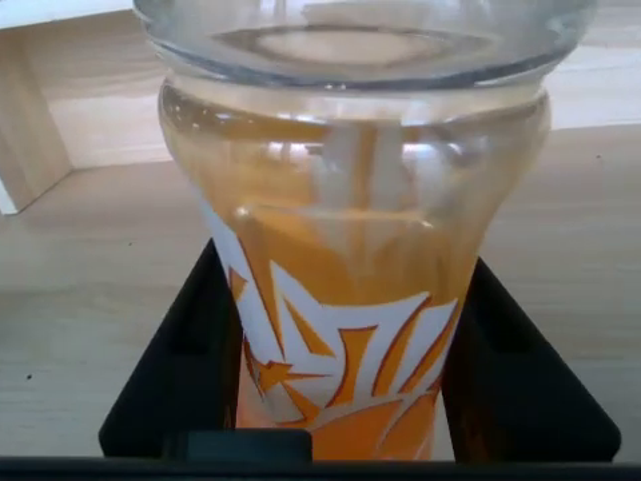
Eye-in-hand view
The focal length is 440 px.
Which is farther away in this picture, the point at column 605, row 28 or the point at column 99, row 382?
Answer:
the point at column 605, row 28
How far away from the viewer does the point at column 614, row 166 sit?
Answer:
368 mm
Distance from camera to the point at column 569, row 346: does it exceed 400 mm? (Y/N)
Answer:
N
